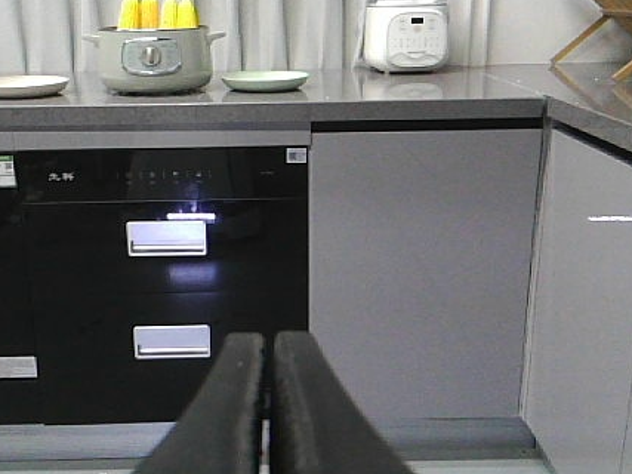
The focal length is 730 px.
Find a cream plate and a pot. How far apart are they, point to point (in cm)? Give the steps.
Cream plate: pixel (262, 82), depth ≈ 154.1 cm
Pot: pixel (141, 59), depth ≈ 148.0 cm
Offset across the image ≈ 24.6 cm
Depth offset = 154.1 − 148.0 = 6.1 cm
Straight-line distance = √(offset across the image² + depth offset²) = √(24.6² + 6.1²) = 25.3 cm
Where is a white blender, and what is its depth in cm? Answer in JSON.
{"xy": [407, 11], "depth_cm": 179.5}
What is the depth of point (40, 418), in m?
1.630
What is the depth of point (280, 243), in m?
1.521
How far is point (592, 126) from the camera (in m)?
1.234
